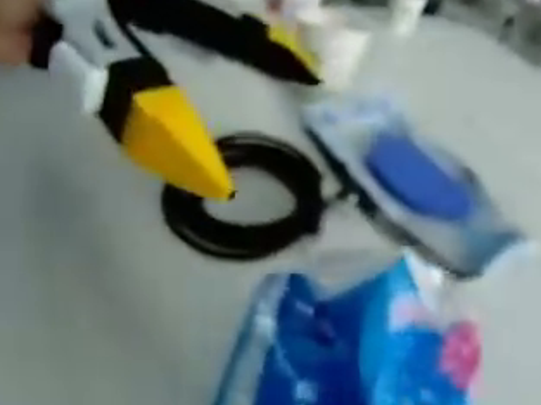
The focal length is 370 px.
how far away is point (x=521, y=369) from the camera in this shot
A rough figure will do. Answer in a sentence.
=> The distance between the camera and point (x=521, y=369) comes out to 174 mm.
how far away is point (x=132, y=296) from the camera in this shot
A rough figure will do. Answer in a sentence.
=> The distance between the camera and point (x=132, y=296) comes out to 197 mm.
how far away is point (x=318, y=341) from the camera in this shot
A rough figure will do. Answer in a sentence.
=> The distance between the camera and point (x=318, y=341) comes out to 131 mm.
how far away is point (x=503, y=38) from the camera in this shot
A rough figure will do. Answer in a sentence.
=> The distance between the camera and point (x=503, y=38) comes out to 2173 mm.
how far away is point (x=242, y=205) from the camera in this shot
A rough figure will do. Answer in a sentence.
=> The distance between the camera and point (x=242, y=205) comes out to 254 mm.
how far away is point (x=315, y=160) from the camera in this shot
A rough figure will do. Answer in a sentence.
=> The distance between the camera and point (x=315, y=160) comes out to 299 mm.
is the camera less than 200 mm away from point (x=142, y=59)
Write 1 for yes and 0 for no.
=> 1
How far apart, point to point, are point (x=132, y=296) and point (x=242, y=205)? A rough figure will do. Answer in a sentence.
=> The distance of point (x=132, y=296) from point (x=242, y=205) is about 98 mm.
